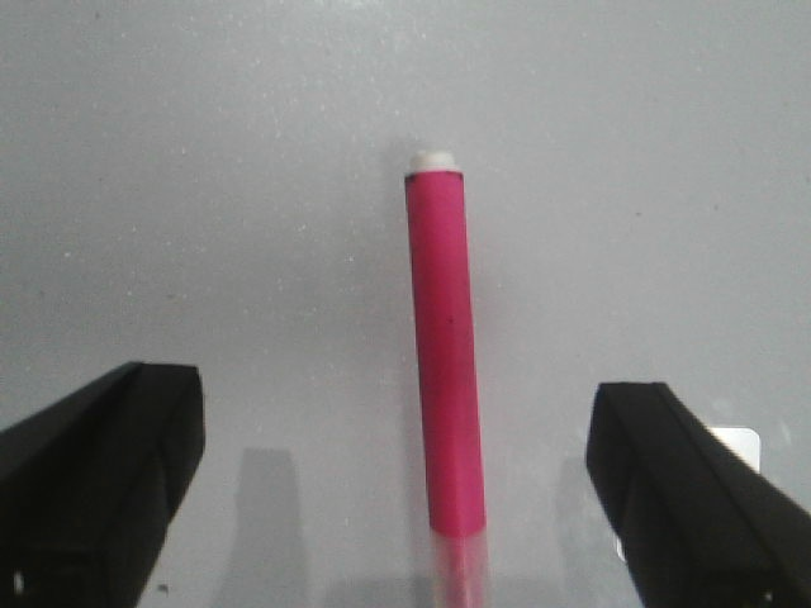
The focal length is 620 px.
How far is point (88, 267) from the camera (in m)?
0.175
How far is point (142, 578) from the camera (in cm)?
7.9
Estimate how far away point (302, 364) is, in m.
0.174
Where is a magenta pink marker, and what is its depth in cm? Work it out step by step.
Pixel: (435, 186)
Opposite edges: (420, 382), (475, 378)
Size in pixels = √((475 − 420)² + (382 − 378)²) = 55 px
True size ≈ 1.5 cm
Distance = focal length × true size ÷ size in pixels = 620 × 1.5 ÷ 55 = 16.9 cm
